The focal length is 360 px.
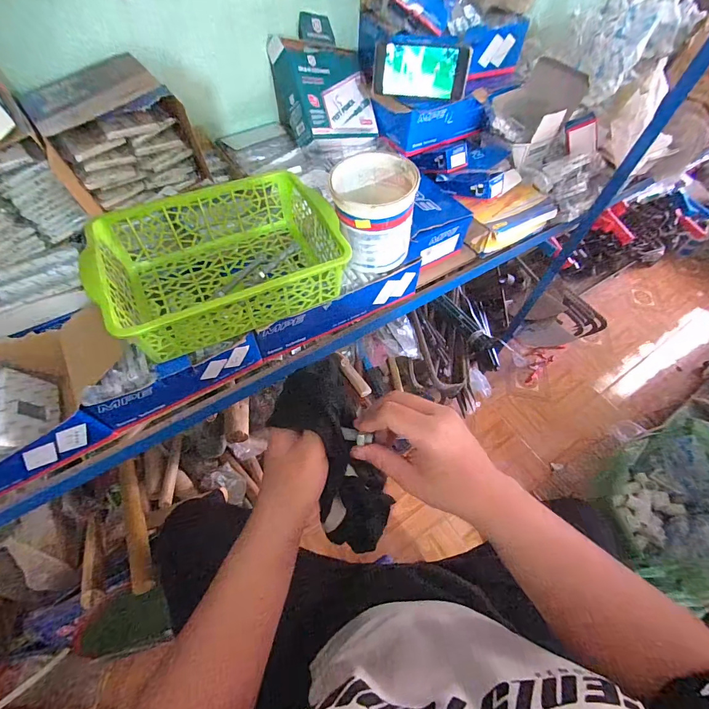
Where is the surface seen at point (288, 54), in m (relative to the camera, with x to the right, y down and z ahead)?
(-0.115, -0.522, 0.623)

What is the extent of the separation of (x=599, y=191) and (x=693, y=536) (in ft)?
2.32

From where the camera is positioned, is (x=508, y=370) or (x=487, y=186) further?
(x=508, y=370)

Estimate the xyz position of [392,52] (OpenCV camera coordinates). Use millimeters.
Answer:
(69, -540, 641)

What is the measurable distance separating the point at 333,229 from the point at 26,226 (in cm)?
45.7

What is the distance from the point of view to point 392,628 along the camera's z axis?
36.0 centimetres

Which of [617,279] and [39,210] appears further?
[617,279]

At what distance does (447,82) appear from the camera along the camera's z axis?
654 mm

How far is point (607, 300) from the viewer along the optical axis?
155.5cm

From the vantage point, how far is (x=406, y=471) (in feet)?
1.06

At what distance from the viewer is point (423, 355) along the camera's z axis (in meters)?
1.11

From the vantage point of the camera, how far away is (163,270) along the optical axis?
0.54 metres

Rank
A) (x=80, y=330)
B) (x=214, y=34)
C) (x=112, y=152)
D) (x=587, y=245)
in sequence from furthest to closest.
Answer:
(x=587, y=245) > (x=214, y=34) > (x=112, y=152) > (x=80, y=330)

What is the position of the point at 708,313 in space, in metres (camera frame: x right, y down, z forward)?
(1.842, -0.213, 1.863)

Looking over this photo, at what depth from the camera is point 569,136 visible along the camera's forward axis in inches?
29.28

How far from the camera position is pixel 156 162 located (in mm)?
569

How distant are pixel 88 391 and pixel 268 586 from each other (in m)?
0.30

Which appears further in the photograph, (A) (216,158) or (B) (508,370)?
(B) (508,370)

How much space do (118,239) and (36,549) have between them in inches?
28.15

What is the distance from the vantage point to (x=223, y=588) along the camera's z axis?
31.4 centimetres

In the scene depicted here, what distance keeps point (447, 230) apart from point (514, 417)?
928 millimetres

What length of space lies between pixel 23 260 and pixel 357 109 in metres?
0.64

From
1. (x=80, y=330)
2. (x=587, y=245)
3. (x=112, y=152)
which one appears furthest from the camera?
(x=587, y=245)
